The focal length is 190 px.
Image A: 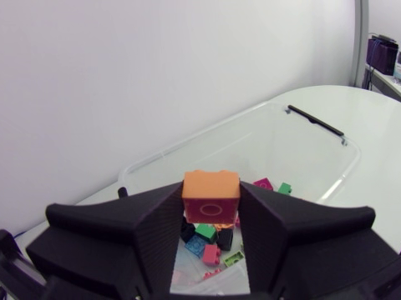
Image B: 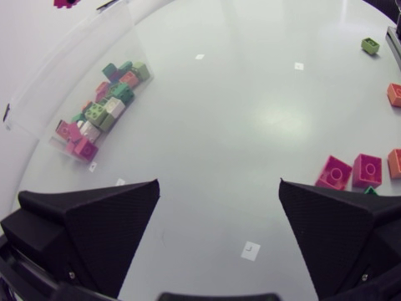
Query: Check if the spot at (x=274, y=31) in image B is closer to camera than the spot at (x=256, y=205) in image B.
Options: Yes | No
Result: No
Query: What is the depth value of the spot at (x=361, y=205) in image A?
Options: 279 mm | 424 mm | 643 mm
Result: 279 mm
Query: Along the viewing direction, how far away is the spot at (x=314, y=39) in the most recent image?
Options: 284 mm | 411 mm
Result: 284 mm
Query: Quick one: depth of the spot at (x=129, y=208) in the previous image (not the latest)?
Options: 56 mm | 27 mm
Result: 56 mm
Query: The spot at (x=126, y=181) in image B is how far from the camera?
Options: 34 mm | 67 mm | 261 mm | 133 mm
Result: 261 mm
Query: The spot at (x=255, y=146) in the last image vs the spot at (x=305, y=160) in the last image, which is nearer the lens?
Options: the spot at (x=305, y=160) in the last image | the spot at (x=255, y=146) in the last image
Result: the spot at (x=305, y=160) in the last image
